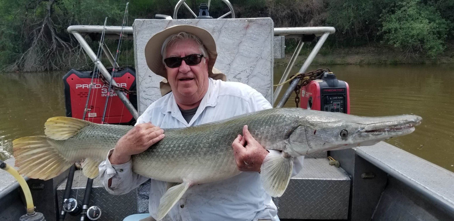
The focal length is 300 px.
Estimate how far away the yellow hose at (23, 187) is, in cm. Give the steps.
Endpoints: (1, 161), (33, 213)
Physical size ≈ 47.6 cm
Apparent size = √((33 - 1)² + (213 - 161)²) = 61 px
Distance from the camera = focal length × physical size / apparent size = 300 × 47.6 / 61 = 234.1 cm
